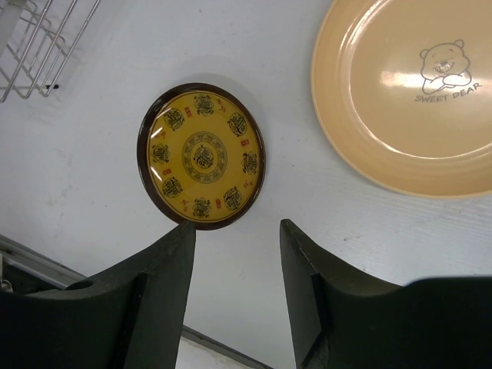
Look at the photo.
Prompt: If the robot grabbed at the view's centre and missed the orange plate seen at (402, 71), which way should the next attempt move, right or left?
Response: Right.

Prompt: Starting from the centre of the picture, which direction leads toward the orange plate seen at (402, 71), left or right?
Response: Right.

